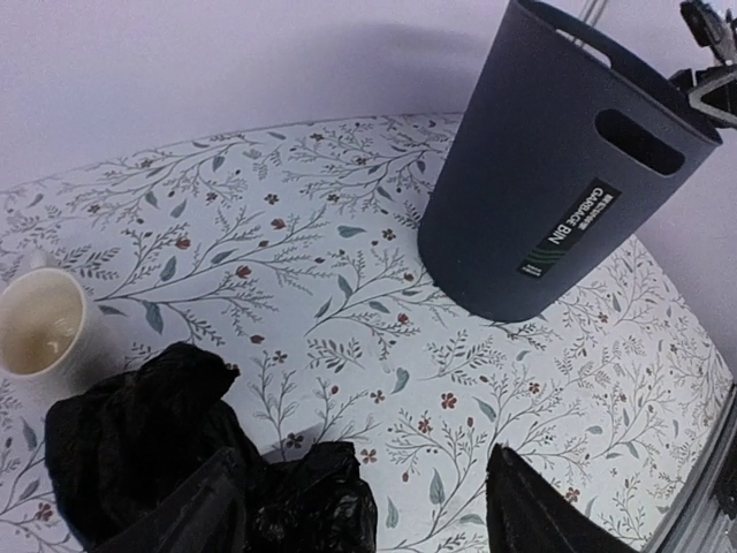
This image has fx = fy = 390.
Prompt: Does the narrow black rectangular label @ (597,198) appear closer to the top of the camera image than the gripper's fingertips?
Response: Yes

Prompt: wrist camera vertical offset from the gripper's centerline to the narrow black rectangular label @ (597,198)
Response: Up 0.027m

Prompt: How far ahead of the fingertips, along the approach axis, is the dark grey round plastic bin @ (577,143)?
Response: 0.184m

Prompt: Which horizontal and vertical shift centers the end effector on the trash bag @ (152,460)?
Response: Left 0.112m, down 0.075m

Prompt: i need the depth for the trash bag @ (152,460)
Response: 0.169m

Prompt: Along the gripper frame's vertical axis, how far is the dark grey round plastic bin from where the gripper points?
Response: Up 0.066m

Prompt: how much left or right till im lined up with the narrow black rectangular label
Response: Right 0.169m

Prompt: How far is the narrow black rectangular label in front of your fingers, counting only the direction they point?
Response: 0.187m

